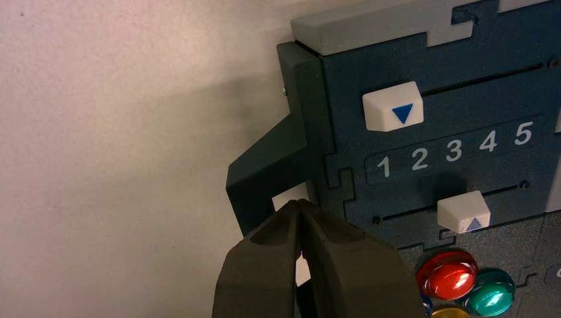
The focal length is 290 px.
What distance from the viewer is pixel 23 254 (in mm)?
230

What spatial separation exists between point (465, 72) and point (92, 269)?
11.61 inches

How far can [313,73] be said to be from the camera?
9.7 cm

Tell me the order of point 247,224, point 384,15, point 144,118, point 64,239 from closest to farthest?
point 384,15 → point 247,224 → point 144,118 → point 64,239

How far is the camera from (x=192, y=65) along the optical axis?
17.4 cm

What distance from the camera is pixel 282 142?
4.62 inches

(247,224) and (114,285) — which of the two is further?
(114,285)

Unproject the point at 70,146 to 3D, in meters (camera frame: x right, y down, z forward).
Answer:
(-0.141, -0.009, 0.191)

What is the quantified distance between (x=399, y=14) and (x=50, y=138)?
0.22 metres

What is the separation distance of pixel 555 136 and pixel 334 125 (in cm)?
9.5

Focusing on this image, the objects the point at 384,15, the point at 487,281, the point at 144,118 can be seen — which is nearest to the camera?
the point at 384,15

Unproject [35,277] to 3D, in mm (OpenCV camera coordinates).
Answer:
(-209, 101, 243)

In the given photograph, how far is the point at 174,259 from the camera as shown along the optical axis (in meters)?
0.24

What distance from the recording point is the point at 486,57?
9.9 centimetres

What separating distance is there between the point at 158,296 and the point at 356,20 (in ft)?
0.92

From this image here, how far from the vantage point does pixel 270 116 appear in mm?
193

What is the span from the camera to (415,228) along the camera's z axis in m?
0.13

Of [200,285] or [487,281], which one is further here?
[200,285]

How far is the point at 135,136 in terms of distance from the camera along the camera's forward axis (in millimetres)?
191

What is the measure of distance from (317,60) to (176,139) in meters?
0.13

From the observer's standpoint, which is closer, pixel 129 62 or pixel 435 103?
pixel 435 103

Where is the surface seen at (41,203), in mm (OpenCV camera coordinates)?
(-176, 33, 210)
